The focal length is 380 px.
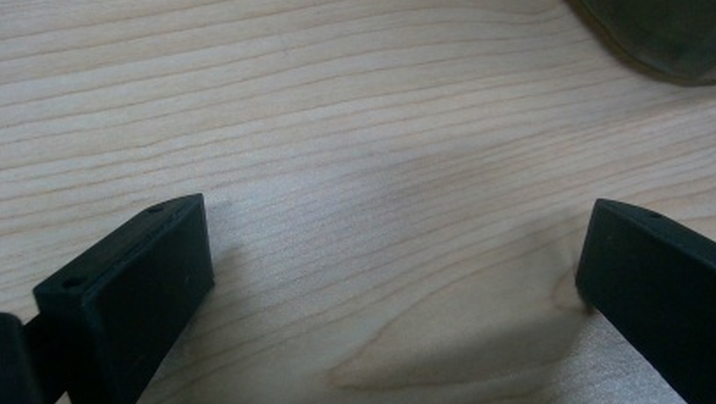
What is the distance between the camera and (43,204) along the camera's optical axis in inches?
4.26

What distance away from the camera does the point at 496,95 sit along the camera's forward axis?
0.125 metres

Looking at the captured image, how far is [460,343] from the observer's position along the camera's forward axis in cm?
9.5

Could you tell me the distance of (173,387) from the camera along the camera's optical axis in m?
0.090

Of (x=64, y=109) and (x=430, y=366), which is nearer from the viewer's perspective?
(x=430, y=366)

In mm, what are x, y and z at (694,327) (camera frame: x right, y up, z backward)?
(52, -20, -59)

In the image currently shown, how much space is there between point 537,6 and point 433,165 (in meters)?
0.082

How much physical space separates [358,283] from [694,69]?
0.131 m

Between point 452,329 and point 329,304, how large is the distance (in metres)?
0.032

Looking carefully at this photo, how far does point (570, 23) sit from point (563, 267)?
9.4 cm

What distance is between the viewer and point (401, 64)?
13.0 cm

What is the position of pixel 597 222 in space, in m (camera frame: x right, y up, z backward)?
(0.049, -0.004, -0.078)

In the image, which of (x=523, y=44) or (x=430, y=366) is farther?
(x=523, y=44)

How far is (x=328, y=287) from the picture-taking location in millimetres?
100

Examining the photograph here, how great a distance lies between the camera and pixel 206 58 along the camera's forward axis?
13.1 centimetres

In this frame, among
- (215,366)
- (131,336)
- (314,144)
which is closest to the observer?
(131,336)

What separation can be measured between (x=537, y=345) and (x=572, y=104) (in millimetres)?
79

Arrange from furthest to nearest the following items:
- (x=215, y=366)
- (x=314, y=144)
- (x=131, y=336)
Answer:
(x=314, y=144) → (x=215, y=366) → (x=131, y=336)

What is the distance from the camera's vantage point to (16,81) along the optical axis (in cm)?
12.6

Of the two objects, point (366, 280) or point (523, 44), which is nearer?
point (366, 280)

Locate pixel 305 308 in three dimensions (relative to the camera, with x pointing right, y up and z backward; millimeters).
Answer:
(-13, -27, -98)

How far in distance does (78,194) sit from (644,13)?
0.188 meters

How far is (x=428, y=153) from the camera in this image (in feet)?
0.381
